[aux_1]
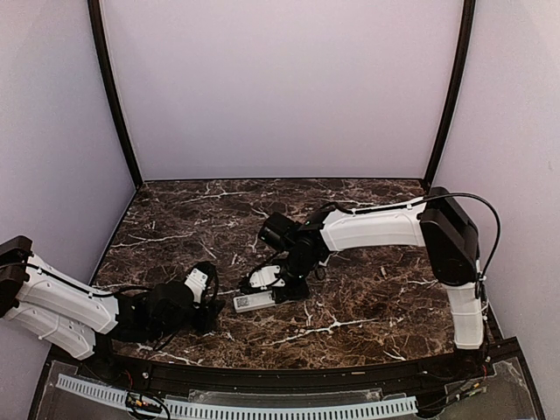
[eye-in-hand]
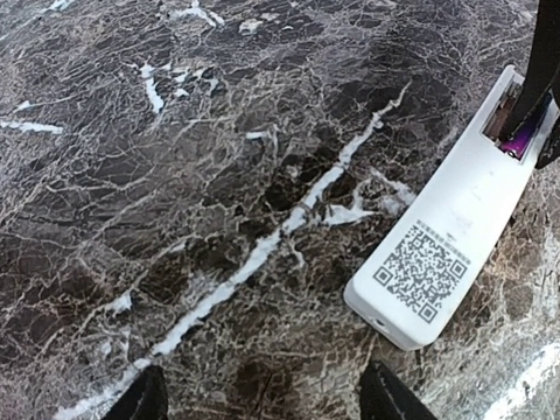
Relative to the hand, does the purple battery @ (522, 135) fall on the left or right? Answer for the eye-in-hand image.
right
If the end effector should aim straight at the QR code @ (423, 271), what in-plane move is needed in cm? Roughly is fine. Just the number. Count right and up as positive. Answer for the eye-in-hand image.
[+5, +1]
